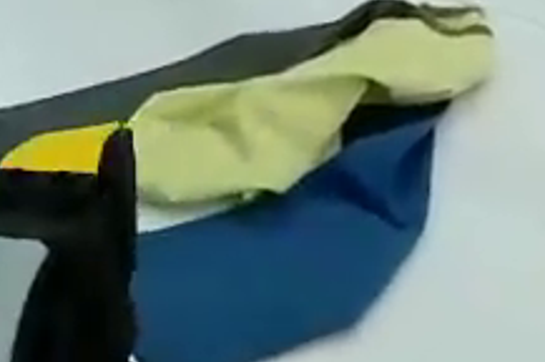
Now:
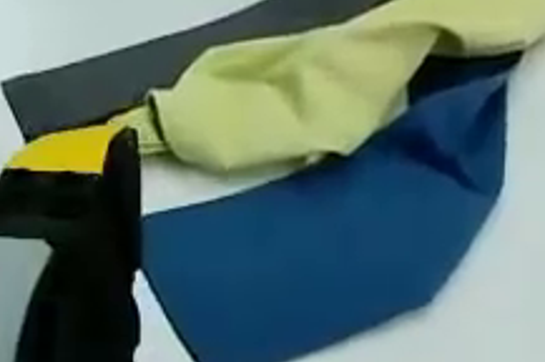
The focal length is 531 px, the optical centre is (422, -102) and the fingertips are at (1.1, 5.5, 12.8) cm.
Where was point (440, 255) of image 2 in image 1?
[365, 285]
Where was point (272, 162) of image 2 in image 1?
[213, 197]
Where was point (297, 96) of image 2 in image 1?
[237, 139]
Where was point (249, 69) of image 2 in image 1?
[193, 112]
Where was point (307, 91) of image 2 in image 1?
[246, 134]
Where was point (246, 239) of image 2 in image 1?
[190, 265]
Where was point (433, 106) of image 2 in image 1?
[364, 150]
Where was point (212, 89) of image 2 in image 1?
[158, 130]
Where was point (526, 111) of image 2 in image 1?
[453, 156]
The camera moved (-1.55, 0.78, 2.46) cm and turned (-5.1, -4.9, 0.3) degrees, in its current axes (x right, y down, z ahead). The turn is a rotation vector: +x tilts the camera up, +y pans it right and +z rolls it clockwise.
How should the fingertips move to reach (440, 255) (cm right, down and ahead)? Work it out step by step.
Same point in image 1: (365, 285)
Lens distortion: too large to triangulate
Estimated depth ~ 19.5 cm
Right of the camera ~ 0.8 cm
Down from the camera ~ 15.7 cm
Offset = (right, down, depth) - fingertips = (0.8, 15.7, 19.5) - (1.1, 5.5, 12.8) = (-0.3, 10.2, 6.7) cm
Would the fingertips close on that exact spot? no
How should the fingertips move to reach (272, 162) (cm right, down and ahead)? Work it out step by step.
Same point in image 1: (213, 197)
Lens distortion: too large to triangulate
Estimated depth ~ 23.1 cm
Right of the camera ~ -7.4 cm
Down from the camera ~ 13.0 cm
Offset = (right, down, depth) - fingertips = (-7.4, 13.0, 23.1) - (1.1, 5.5, 12.8) = (-8.5, 7.5, 10.3) cm
Would the fingertips close on that exact spot? no
